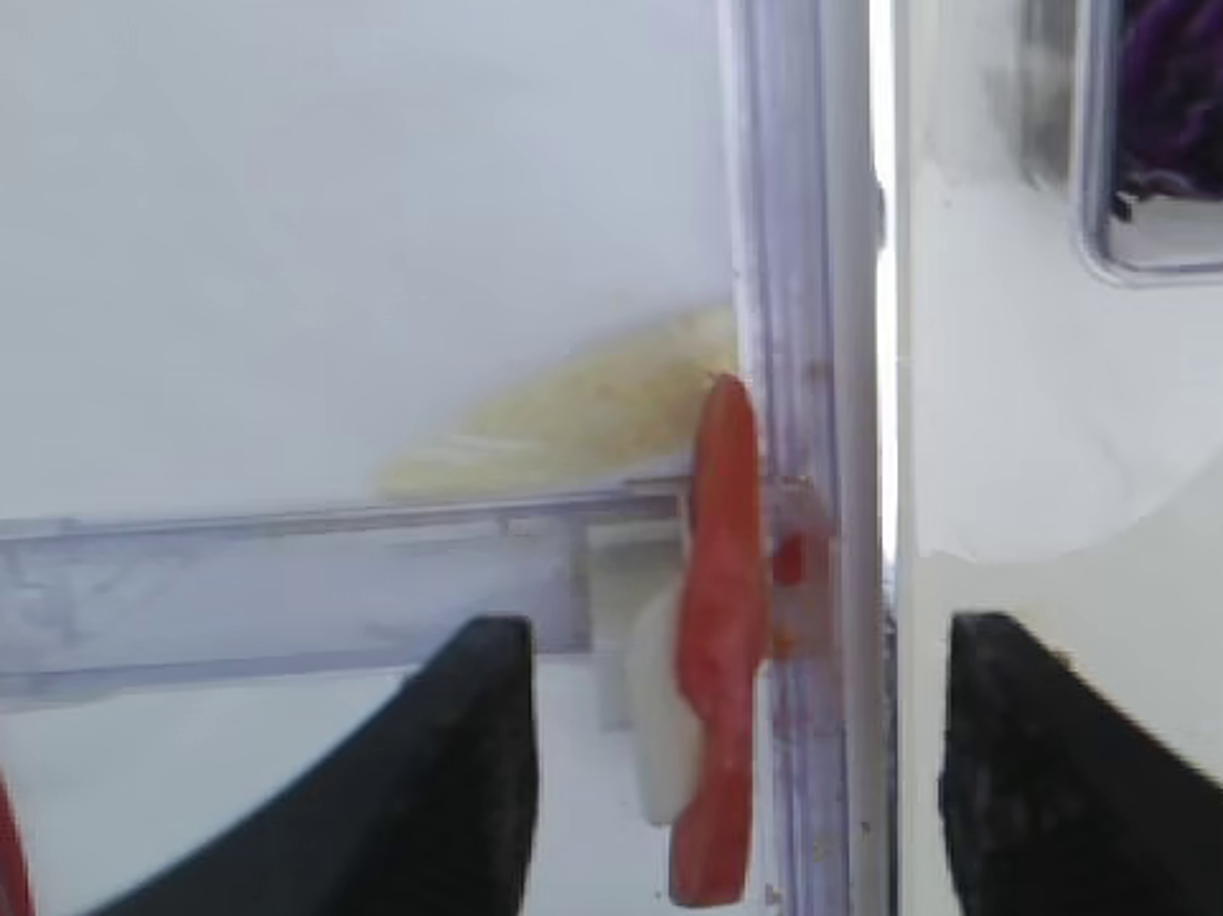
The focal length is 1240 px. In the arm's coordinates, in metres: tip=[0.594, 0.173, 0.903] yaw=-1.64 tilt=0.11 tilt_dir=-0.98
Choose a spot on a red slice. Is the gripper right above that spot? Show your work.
Red slice: at (723, 627)
Where the gripper would land: (683, 403)
Error right in the picture ~ 0.004 m
Error up in the picture ~ -0.028 m
Picture right, in the arm's axes = (cos(yaw), sin(yaw)) = (cos(-1.64), sin(-1.64)) = (-0.069, -0.998)
Picture up, in the arm's axes = (-sin(yaw), cos(yaw)) = (0.998, -0.069)
Move = error right * picture right + error up * picture up = 0.004 * (-0.069, -0.998) + (-0.028) * (0.998, -0.069) = (-0.028, -0.002) m
New position = tip + move = (0.594, 0.173) + (-0.028, -0.002) = (0.566, 0.171) m
Length of the move = sqrt((-0.028)**2 + (-0.002)**2) = 0.028 m
Lined up (within 0.02 m)? 0.028 >= 0.02, so no
